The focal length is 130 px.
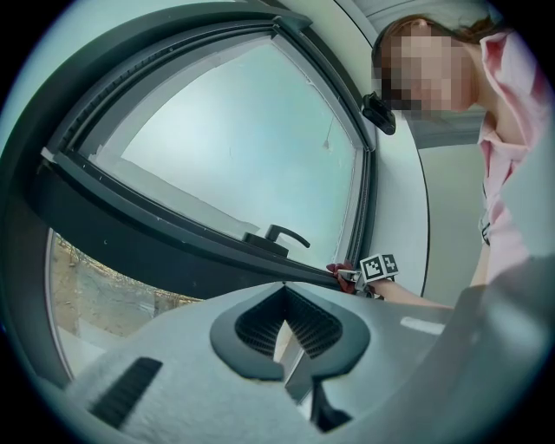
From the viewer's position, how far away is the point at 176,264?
5.73 inches

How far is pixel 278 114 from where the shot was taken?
329 millimetres

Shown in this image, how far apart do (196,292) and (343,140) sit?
0.833 m

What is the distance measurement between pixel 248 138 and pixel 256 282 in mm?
313

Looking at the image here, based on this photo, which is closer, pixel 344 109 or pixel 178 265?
pixel 178 265

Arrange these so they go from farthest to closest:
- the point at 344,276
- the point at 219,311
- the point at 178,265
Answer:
the point at 344,276 → the point at 178,265 → the point at 219,311

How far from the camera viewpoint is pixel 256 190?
296 mm

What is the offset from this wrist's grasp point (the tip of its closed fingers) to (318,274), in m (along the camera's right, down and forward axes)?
(0.098, 0.101, 0.234)

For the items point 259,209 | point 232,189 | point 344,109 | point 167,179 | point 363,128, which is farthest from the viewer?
point 363,128

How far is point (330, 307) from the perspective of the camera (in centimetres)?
6.7

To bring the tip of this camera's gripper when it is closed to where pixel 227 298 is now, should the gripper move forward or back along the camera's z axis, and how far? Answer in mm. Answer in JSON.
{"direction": "back", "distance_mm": 31}

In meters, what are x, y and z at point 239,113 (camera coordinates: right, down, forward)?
(-0.099, -0.256, 0.257)

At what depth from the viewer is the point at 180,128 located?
0.186 meters

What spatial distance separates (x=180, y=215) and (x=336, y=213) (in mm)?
539

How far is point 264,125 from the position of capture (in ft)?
0.986

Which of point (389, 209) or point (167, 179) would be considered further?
point (389, 209)

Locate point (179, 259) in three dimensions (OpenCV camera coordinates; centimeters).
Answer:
(-13.7, 5.5, 14.9)

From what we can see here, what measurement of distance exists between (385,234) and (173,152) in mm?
762

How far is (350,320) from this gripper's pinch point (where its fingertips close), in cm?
6.3

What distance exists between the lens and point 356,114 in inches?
19.90

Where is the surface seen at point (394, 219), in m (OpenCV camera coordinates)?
(0.520, 0.002, 0.493)

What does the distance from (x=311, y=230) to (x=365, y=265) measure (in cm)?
19.6

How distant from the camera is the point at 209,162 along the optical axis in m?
0.228

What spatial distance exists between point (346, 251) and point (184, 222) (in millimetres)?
565

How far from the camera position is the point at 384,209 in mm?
542

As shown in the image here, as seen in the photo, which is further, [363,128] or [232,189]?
[363,128]

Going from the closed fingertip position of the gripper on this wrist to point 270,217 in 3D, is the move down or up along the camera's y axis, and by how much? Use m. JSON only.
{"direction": "up", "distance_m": 0.059}
